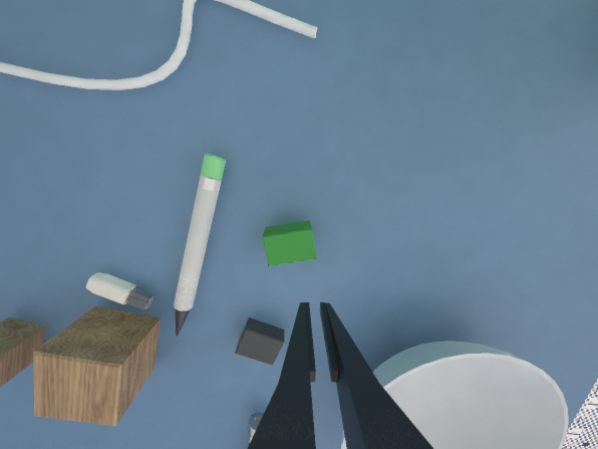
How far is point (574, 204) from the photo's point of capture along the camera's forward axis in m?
0.193

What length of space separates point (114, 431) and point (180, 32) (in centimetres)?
34.1

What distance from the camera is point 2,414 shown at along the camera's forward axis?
22.1cm

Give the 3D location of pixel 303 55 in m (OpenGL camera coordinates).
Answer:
(0.003, 0.112, -0.162)

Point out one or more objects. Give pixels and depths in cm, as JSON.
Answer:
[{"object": "plug", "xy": [119, 290], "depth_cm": 18.3}, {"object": "bowl", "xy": [477, 405], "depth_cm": 22.6}, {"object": "cube", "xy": [95, 366], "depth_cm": 15.3}, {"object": "marker", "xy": [198, 236], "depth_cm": 17.4}, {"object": "block", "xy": [289, 243], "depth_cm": 16.4}]

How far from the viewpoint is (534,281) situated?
20.9 centimetres

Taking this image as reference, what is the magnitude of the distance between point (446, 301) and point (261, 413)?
0.665ft

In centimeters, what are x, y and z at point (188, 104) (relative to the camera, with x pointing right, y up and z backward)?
(-7.5, 8.1, -16.7)

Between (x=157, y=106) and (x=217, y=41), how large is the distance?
0.191 ft

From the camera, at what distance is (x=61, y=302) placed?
197 millimetres

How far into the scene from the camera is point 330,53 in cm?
16.2

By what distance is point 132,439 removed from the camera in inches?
9.19

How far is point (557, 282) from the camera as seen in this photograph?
210 mm

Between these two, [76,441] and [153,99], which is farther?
[76,441]

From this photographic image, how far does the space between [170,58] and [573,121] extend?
0.949ft

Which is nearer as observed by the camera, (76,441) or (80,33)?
(80,33)

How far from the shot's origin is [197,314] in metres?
0.204

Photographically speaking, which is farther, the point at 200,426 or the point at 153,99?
the point at 200,426
